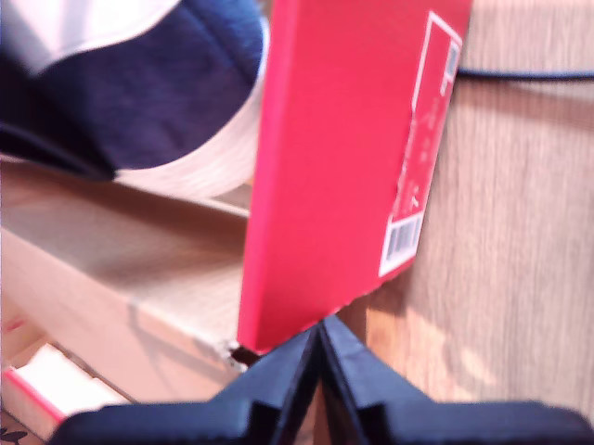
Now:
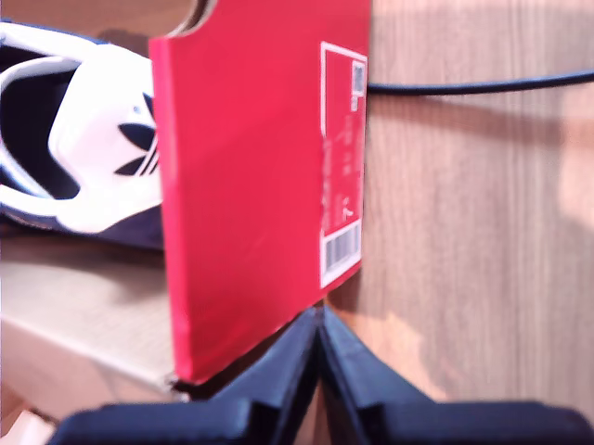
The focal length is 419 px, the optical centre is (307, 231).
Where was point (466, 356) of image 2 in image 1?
[536, 344]
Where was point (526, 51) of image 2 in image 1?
out of view
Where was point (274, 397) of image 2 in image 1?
on the gripper
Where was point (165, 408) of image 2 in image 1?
on the gripper
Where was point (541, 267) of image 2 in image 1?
out of view
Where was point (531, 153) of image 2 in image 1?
out of view
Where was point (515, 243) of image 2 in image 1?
out of view
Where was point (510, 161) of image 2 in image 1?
out of view
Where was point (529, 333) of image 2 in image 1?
out of view
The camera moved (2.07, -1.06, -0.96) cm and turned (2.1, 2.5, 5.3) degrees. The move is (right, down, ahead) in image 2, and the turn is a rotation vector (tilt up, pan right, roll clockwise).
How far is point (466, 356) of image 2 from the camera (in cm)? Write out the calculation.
Same point in image 1: (536, 344)
Lens distortion: small
Without the rotation = (536, 344) rotated by (-2.1, -2.5, -5.3) degrees = (525, 337)
Shift in x = 525 − 466 = 59 px
Pixels from centre = 525 − 307 = 218 px
Depth = (focal length × move right − pixels from centre × move ahead) ÷ shift = (419 × 2.07 − 218 × (-0.96)) ÷ 59 = (867.33 − (-209.28)) ÷ 59 = 1076.61 ÷ 59 = 18.2 cm
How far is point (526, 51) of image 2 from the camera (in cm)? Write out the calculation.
Same point in image 1: out of view, so can't triangulate
Depth by eye ≈ 15.6 cm
